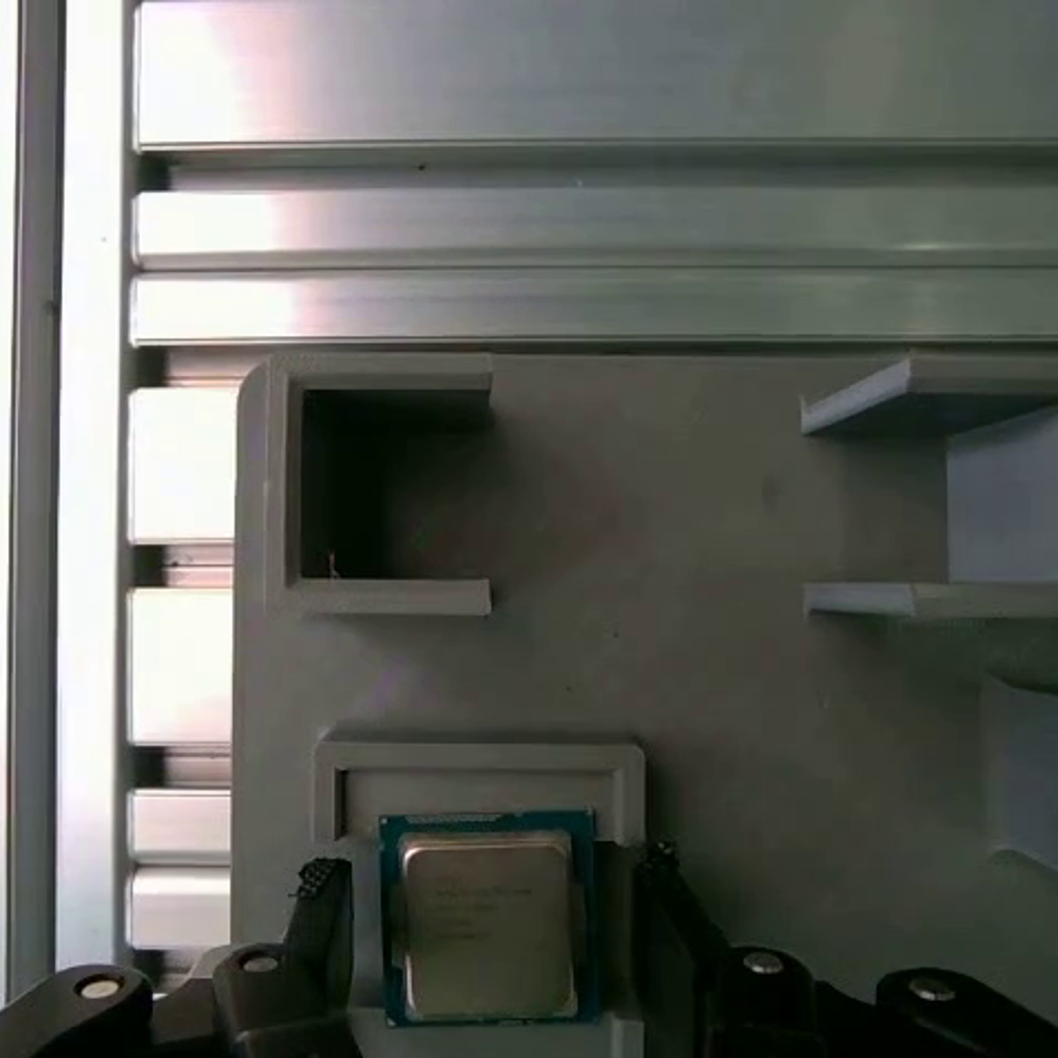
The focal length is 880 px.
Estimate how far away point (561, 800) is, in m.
0.156
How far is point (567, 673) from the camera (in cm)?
16.6
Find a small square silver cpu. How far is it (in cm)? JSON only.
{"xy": [490, 924], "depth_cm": 15.0}
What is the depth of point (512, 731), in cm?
16.6
